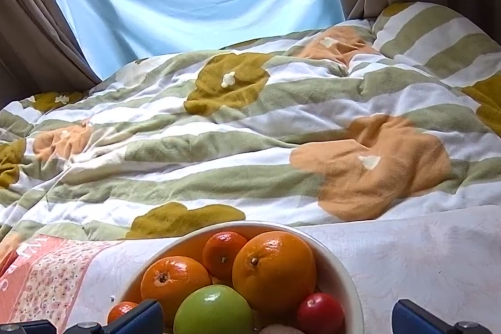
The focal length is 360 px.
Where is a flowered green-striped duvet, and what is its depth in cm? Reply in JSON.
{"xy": [401, 114], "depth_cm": 65.4}
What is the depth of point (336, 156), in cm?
63.0
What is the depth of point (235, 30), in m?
1.30
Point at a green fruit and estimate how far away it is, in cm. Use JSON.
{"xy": [215, 318], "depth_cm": 21.8}
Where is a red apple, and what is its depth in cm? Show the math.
Position in the image: (318, 314)
Opposite edges: (301, 302), (339, 329)
Size in the image = √((339 − 301)² + (329 − 302)²) = 47 px
Physical size ≈ 3.0 cm
Depth = focal length × physical size / size in the image = 360 × 3.0 / 47 = 23.0 cm
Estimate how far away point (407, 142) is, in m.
0.60
